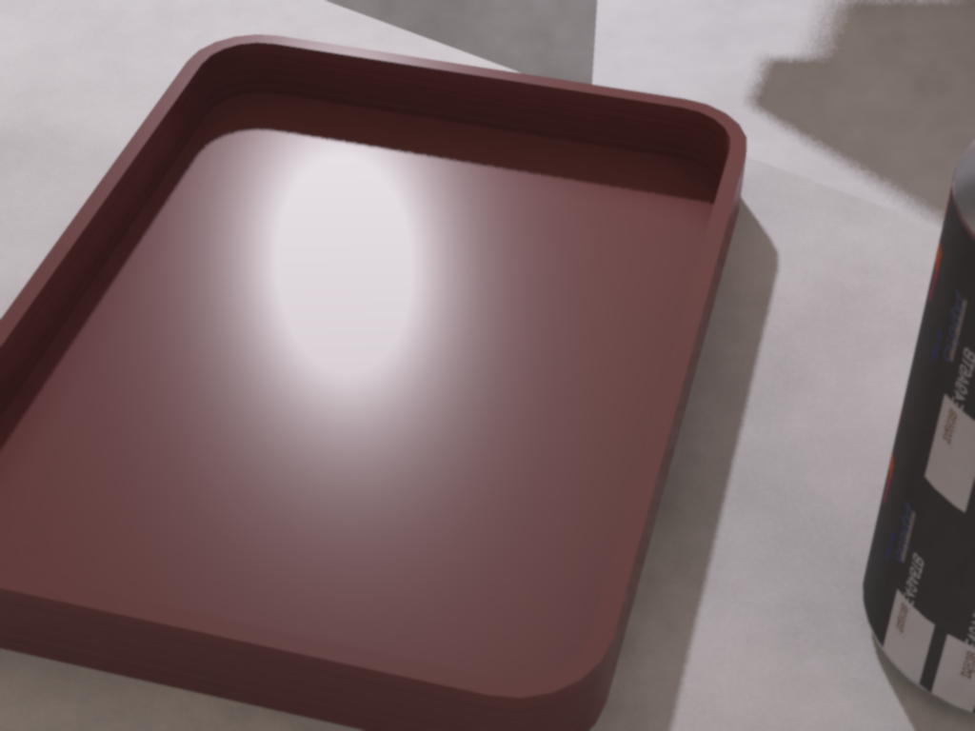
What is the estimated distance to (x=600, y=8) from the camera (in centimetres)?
96.9

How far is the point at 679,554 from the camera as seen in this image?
434mm

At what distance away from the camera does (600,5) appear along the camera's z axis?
0.971 m

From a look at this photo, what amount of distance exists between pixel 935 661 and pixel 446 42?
0.477 metres

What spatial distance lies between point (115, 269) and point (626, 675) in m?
0.191

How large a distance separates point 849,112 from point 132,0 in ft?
1.333

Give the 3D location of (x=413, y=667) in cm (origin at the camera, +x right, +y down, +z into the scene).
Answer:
(-1.5, 6.2, 38.0)

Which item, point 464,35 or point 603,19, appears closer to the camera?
point 464,35

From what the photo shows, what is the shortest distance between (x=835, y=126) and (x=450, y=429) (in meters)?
0.482

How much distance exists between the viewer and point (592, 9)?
32.60 inches

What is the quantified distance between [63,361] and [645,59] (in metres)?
0.516

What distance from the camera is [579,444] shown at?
457 mm

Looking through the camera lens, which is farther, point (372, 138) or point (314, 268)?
point (372, 138)

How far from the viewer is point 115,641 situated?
1.301ft

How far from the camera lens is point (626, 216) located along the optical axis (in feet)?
1.733

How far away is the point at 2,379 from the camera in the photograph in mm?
458

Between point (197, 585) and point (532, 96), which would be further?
point (532, 96)

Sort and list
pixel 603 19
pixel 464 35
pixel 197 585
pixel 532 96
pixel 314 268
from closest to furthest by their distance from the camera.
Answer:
pixel 197 585, pixel 314 268, pixel 532 96, pixel 464 35, pixel 603 19

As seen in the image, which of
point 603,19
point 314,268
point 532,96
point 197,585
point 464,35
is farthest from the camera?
point 603,19

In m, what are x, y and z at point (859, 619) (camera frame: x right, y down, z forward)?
(0.085, 0.058, 0.420)

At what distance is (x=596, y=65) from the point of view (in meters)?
0.927

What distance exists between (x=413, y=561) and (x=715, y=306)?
126 millimetres

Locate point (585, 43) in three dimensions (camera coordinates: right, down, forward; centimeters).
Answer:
(4.5, -14.7, 83.9)
